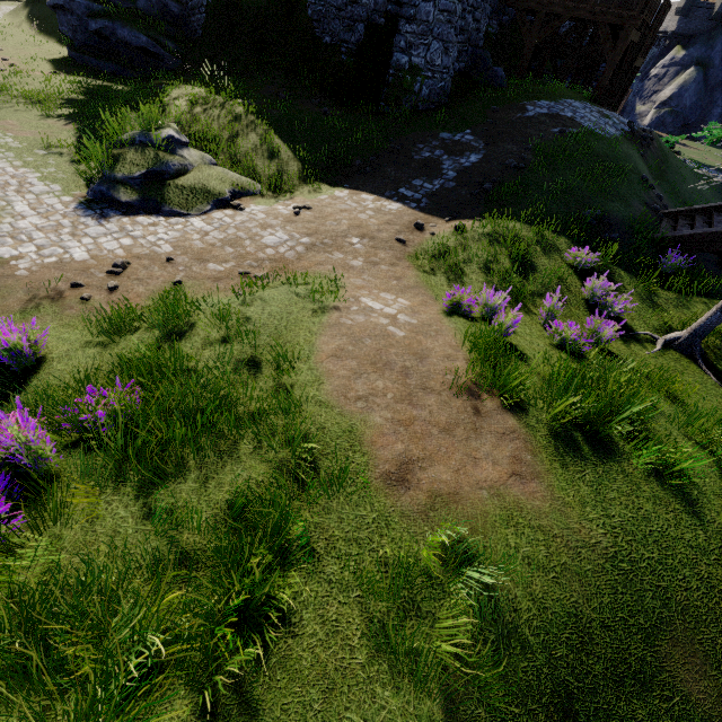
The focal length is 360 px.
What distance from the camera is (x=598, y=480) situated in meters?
4.23

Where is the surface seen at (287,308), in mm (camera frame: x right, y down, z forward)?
(-1295, -920, 6328)

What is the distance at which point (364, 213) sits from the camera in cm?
1034

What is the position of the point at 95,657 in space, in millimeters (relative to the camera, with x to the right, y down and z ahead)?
(-1675, 1867, 2275)

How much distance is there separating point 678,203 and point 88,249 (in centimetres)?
2021

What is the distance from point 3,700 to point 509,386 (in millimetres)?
5132

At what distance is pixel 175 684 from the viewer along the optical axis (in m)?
2.44

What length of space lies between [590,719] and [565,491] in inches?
75.5

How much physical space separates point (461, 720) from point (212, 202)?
11.2 meters

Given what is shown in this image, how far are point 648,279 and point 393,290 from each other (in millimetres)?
5793

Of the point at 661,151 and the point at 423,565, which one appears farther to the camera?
the point at 661,151

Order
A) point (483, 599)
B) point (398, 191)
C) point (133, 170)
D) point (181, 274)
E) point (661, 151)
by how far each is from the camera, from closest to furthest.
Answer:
point (483, 599) < point (181, 274) < point (133, 170) < point (398, 191) < point (661, 151)

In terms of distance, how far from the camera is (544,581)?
3.48 m

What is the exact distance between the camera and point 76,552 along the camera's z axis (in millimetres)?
2939

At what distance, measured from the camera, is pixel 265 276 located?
24.7 feet

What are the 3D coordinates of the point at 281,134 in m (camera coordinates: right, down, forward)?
(-2.90, -8.24, 13.16)

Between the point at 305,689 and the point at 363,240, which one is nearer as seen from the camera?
the point at 305,689

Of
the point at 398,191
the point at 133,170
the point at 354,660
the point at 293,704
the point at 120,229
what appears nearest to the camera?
the point at 293,704

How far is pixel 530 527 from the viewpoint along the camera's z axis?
3.78 metres

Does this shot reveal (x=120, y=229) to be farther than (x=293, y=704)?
Yes

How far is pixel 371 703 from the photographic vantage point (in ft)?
8.52

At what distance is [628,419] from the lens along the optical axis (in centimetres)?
483

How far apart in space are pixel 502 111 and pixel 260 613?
57.0 ft
